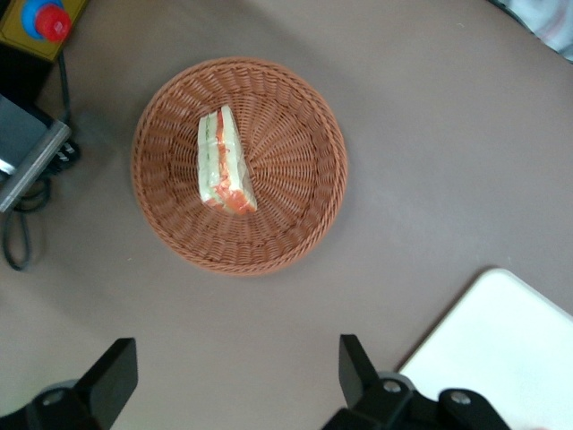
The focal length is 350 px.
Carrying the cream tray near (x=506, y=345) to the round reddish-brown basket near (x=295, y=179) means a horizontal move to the left in the frame.
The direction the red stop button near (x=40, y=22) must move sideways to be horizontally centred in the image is right.
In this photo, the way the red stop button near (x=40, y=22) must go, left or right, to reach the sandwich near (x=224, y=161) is right.
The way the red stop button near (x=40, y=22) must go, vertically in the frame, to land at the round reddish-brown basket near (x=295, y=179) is down.
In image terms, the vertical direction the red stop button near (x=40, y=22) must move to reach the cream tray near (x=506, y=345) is down.
